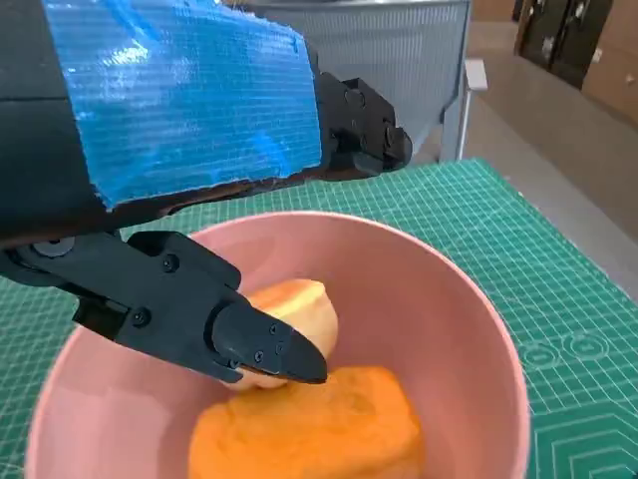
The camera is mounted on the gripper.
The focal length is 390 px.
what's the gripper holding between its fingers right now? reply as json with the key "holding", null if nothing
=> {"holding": null}
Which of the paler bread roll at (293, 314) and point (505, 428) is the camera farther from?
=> paler bread roll at (293, 314)
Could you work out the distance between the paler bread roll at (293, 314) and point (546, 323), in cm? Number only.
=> 20.1
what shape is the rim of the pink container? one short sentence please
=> the rim of the pink container is round.
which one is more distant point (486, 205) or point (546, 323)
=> point (486, 205)
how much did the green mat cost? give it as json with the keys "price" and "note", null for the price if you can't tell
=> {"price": null, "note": "can't tell the price from the photo"}
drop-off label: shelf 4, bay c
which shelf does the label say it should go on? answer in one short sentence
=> the label says it should go on shelf 4.
